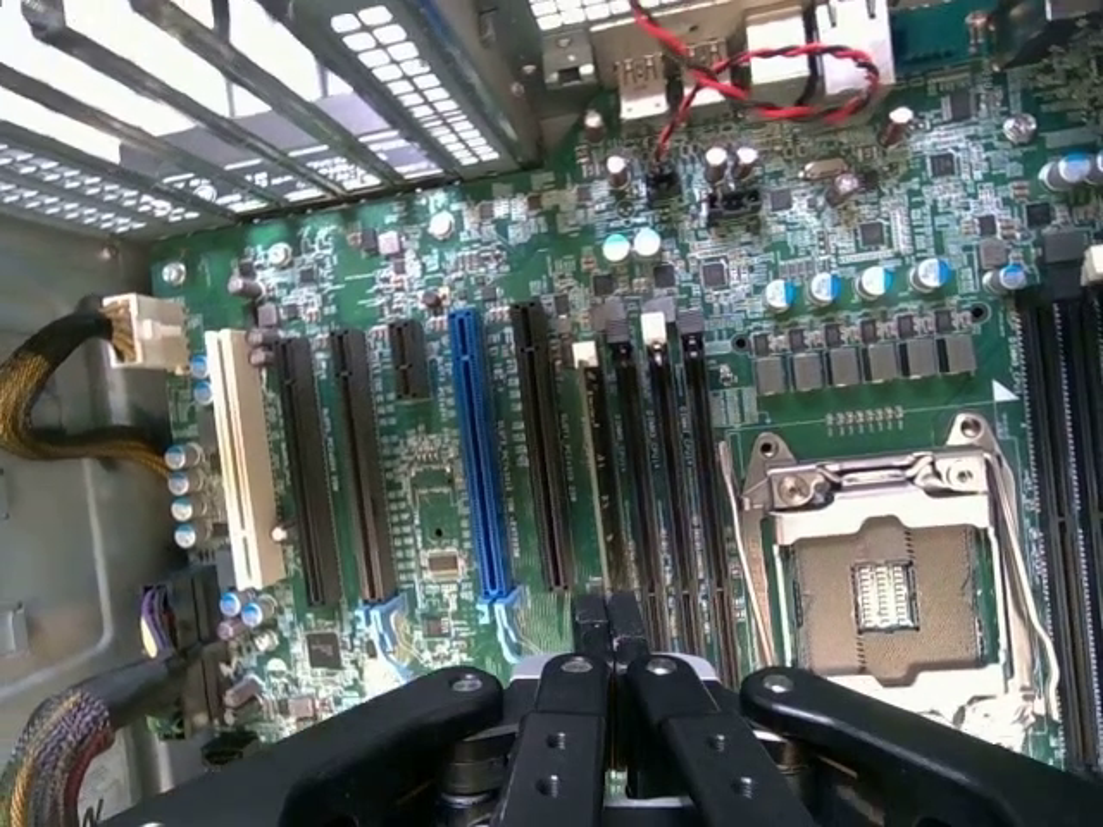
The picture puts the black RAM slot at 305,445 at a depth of 22.6 cm.
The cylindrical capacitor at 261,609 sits 23.1 cm from the camera.
